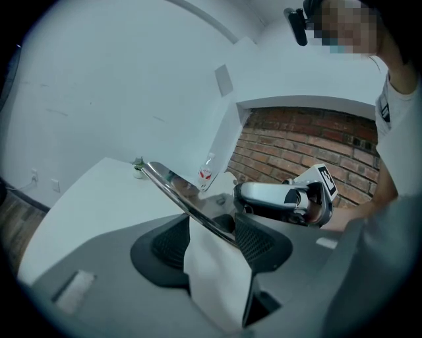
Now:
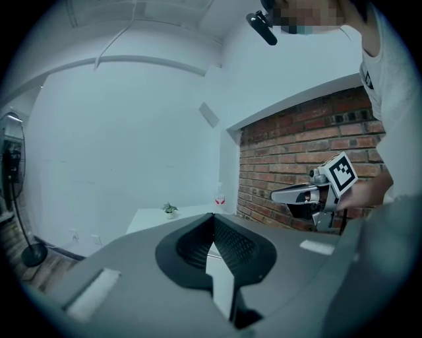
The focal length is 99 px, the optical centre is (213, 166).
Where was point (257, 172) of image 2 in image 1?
[253, 160]
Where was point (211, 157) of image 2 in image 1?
[208, 126]
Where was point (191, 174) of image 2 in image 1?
[179, 137]
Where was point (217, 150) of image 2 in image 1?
[219, 121]
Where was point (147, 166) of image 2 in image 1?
[132, 109]
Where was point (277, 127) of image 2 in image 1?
[292, 122]
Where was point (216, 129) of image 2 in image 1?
[225, 99]
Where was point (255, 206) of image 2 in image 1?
hidden
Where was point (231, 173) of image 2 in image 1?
[224, 151]
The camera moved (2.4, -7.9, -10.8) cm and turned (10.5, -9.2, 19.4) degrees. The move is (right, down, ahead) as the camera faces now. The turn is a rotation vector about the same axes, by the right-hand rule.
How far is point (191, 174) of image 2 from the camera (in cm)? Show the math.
Same point in image 1: (179, 137)
Lens distortion: small
With the camera's turn undone = (179, 137) rotated by (-10.5, 9.2, -19.4) degrees = (192, 166)
Parallax in y = 166 − 174 = -8 px, too small to triangulate
Estimated depth ≈ 83.7 cm
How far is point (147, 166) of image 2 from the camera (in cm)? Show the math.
Same point in image 1: (132, 109)
Lens distortion: too large to triangulate
Estimated depth ≈ 68.6 cm
